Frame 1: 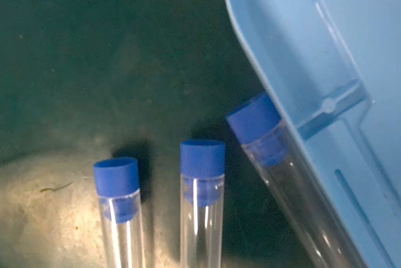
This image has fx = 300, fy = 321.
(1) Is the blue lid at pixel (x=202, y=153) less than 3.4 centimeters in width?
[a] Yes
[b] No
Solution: a
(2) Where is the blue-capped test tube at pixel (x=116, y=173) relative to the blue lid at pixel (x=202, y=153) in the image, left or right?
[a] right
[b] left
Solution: b
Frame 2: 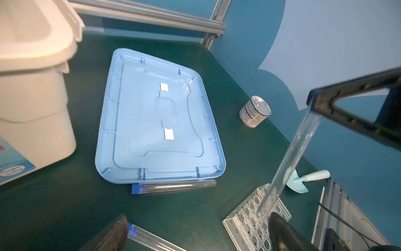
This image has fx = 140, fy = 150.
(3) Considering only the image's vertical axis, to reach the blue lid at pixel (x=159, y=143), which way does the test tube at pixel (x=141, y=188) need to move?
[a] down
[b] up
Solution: b
